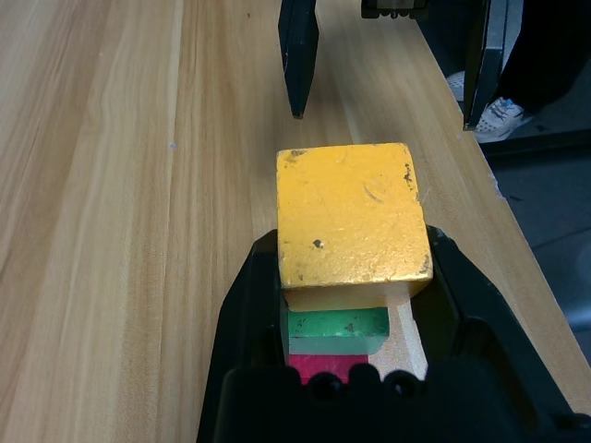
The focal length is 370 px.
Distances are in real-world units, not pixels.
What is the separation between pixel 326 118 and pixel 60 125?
0.220 metres

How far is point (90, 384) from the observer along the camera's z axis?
19.9 cm

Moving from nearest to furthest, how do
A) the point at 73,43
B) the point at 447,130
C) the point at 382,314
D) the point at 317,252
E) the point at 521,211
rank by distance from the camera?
1. the point at 317,252
2. the point at 382,314
3. the point at 447,130
4. the point at 73,43
5. the point at 521,211

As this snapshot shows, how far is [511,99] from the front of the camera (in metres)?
1.163

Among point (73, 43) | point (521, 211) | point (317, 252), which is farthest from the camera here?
point (521, 211)

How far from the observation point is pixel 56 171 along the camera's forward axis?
275 mm

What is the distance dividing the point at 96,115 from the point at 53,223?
104 mm

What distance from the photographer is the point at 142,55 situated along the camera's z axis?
33.7 centimetres

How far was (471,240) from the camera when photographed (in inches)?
9.11

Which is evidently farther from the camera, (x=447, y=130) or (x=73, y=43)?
(x=73, y=43)

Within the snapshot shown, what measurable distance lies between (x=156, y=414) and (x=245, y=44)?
0.307 metres

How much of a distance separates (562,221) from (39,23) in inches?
47.45

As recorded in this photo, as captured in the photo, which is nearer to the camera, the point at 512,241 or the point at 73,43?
the point at 512,241

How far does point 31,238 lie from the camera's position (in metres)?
0.247

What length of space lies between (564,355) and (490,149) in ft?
3.263

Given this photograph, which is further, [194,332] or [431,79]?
[431,79]

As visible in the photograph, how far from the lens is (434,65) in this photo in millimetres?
312

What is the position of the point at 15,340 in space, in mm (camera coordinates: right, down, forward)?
(-167, 70, 213)

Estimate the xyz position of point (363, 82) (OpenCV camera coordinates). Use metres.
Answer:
(0.056, -0.119, 0.306)

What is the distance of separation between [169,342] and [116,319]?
0.037 m

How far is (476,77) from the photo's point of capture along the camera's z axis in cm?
15.2

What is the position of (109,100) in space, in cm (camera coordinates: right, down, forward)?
(-16.1, -10.6, 31.1)

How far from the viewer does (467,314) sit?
0.079 m
